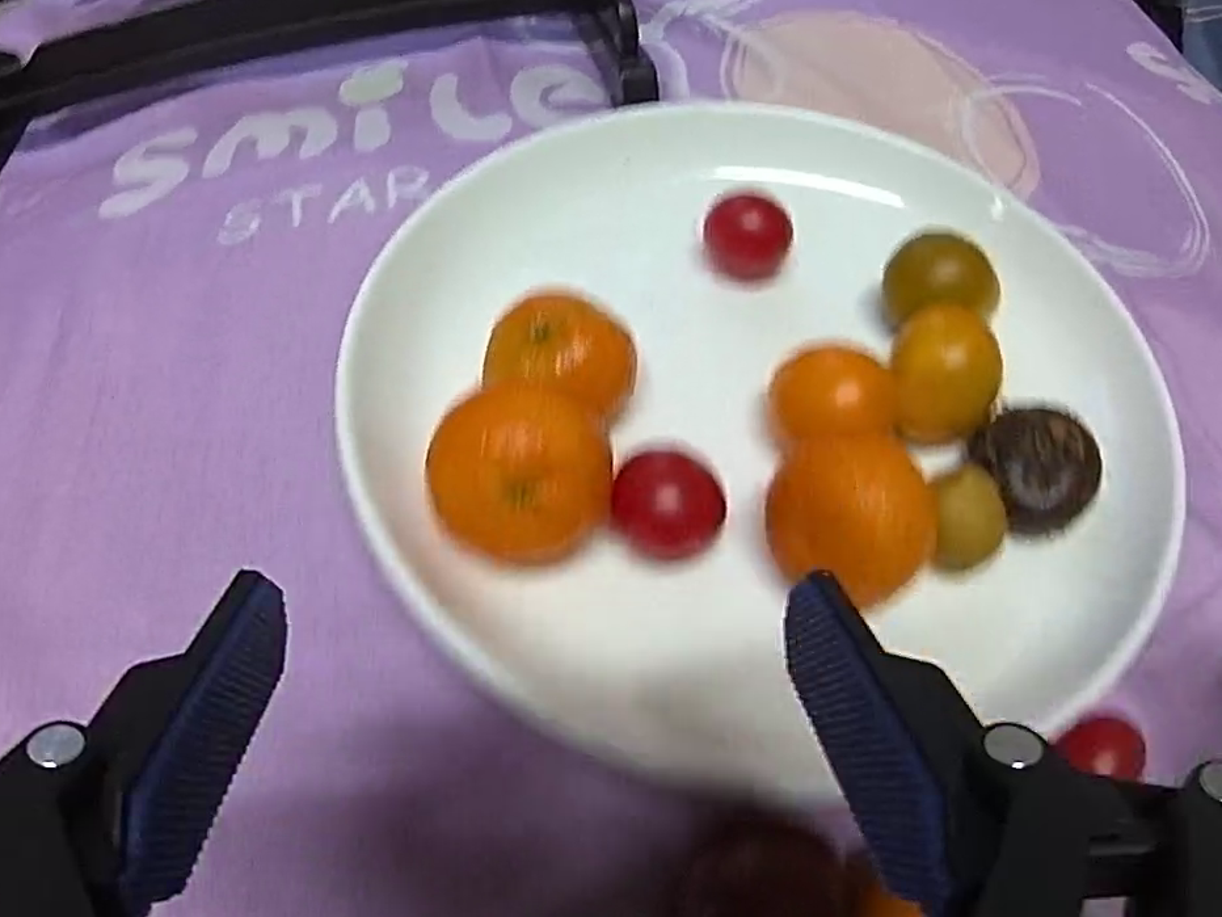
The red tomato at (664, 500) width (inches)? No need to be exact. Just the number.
1
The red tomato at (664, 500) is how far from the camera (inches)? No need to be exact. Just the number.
8
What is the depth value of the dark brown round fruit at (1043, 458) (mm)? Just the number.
195
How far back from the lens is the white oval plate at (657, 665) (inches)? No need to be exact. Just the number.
7
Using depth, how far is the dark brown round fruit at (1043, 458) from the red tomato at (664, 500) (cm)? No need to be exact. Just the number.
11
